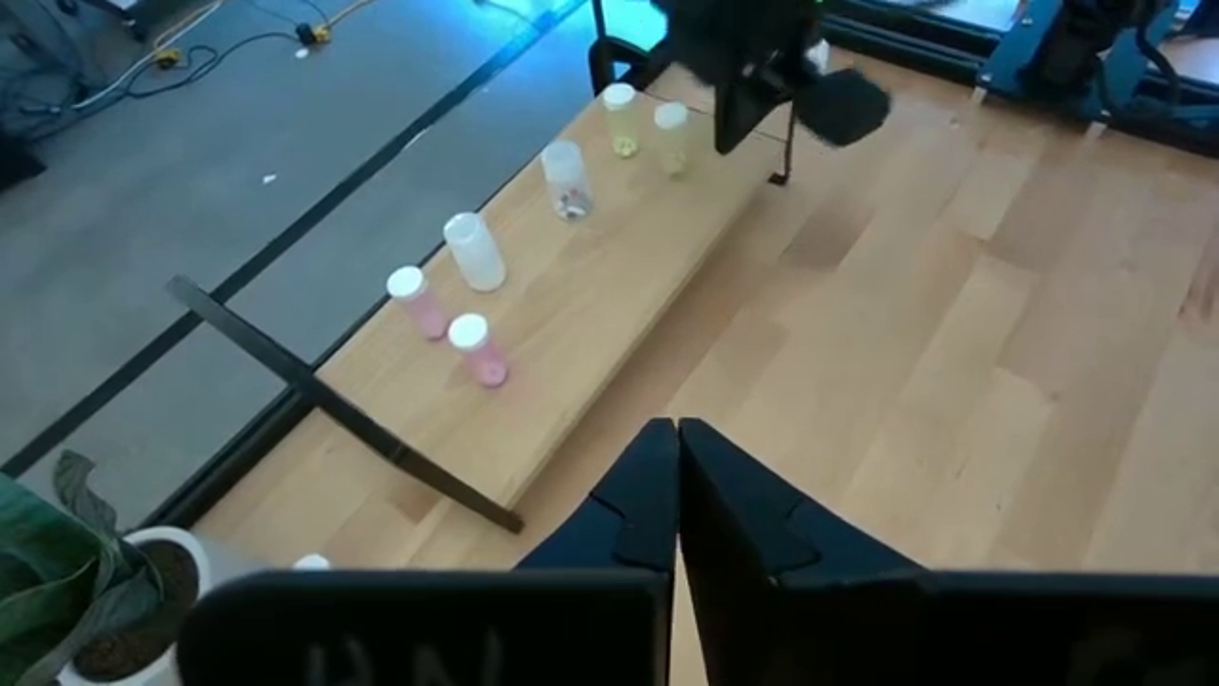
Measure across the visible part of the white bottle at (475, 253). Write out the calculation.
Real span ≈ 6.4 cm
Endpoints: (457, 216), (493, 288)
Apparent span = √((493 - 457)² + (288 - 216)²) = 80 px
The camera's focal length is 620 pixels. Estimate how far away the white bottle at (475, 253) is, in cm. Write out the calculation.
Distance = focal length × real span / apparent span = 620 × 6.4 / 80 = 49.6 cm
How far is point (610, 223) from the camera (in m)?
0.53
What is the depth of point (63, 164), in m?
2.26
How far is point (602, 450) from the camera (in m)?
0.47
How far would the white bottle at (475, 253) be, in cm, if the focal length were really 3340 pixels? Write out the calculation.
Distance = focal length × real span / apparent span = 3340 × 6.4 / 80 = 267.2 cm
